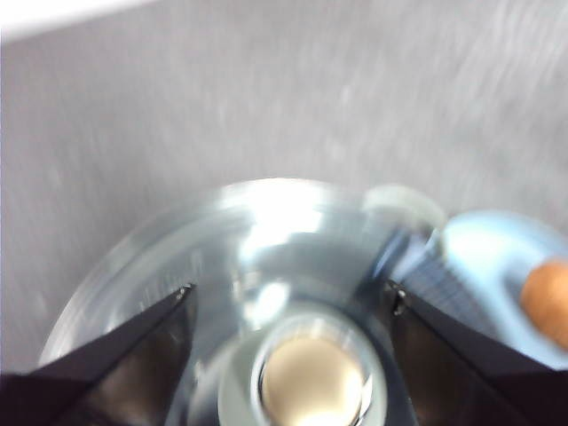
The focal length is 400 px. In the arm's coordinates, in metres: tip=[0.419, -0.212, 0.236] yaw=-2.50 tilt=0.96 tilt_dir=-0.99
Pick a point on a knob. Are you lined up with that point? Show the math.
Knob: pixel (313, 378)
Spot straight below the gripper: (282, 332)
Offset right in the image ≈ 0.012 m
Offset up in the image ≈ -0.018 m
Image right, in the arm's axes = (cos(yaw), sin(yaw)) = (cos(-2.50), sin(-2.50)) = (-0.801, -0.598)
Image up, in the arm's axes = (-sin(yaw), cos(yaw)) = (0.598, -0.801)
Move = offset right * image right + offset up * image up = 0.012 * (-0.801, -0.598) + (-0.018) * (0.598, -0.801) = (-0.020, 0.007) m
New position = tip + move = (0.419, -0.212) + (-0.020, 0.007) = (0.399, -0.205) m
Distance to move = sqrt((-0.020)^2 + 0.007^2) = 0.021 m
Lined up (within 0.02 m)? 0.021 >= 0.02, so no
